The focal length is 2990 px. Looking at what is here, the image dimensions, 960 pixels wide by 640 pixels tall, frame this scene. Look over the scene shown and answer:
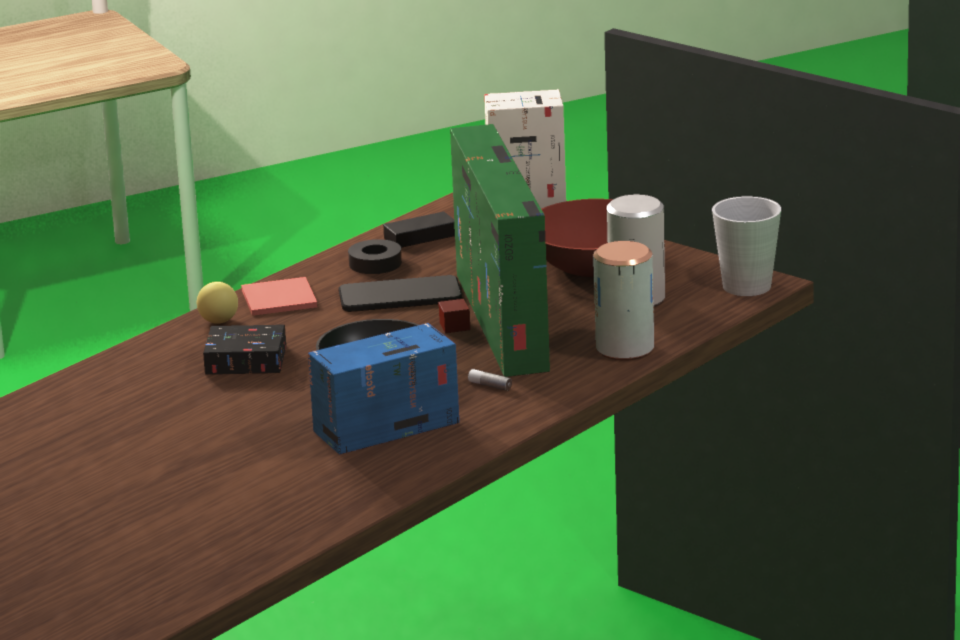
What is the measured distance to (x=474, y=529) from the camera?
458.0 cm

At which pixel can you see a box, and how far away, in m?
[420,229], 3.708 m

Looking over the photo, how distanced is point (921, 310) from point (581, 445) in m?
1.081

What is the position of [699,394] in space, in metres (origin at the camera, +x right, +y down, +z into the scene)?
(0.305, 0.104, 4.161)

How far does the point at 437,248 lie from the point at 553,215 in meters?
0.152

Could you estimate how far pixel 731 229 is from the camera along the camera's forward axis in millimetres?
3488

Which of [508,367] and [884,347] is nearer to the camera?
[508,367]

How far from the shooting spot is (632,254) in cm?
334.2

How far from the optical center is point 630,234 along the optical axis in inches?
136.30

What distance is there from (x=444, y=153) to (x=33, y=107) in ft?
3.934

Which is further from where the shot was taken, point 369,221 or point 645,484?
point 369,221

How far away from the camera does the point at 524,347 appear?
3338mm

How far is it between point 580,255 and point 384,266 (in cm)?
25.2

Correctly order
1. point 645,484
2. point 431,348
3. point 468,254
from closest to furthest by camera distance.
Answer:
point 431,348 < point 468,254 < point 645,484

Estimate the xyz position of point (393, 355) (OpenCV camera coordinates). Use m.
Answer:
(-0.092, 0.038, 3.185)

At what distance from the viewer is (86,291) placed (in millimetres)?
5492

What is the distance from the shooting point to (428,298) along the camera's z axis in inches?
139.32

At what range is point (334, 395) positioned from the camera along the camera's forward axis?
3.159 metres
